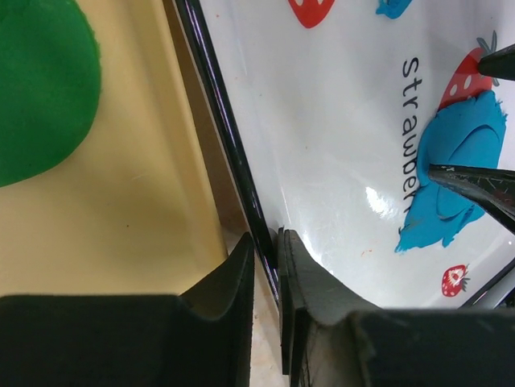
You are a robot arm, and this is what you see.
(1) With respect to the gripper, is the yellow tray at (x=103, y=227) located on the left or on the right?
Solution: left
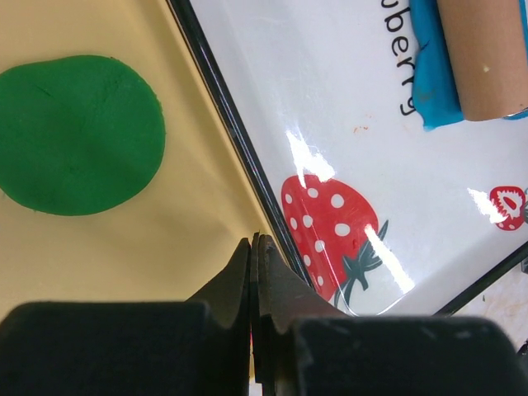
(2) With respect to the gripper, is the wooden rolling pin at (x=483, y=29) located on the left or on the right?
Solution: right
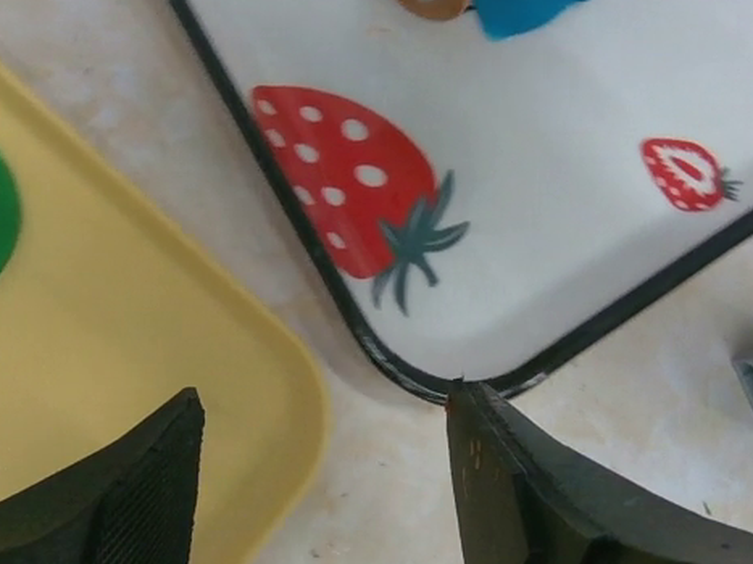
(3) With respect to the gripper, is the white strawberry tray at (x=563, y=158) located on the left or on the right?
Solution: right
